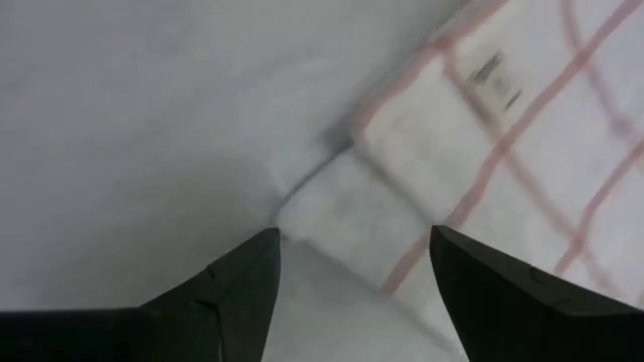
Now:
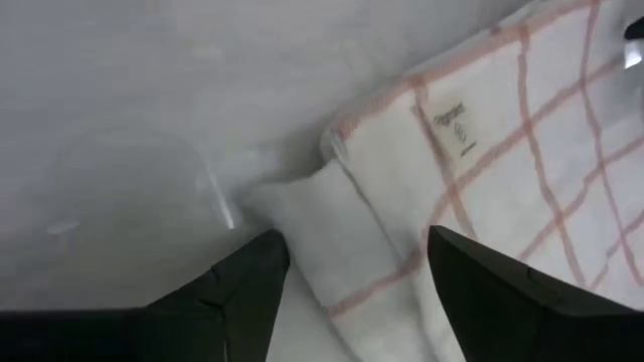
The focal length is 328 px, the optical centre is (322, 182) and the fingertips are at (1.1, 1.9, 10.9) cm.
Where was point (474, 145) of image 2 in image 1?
[519, 94]
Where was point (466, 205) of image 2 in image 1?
[521, 158]
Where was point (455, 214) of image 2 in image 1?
[509, 170]
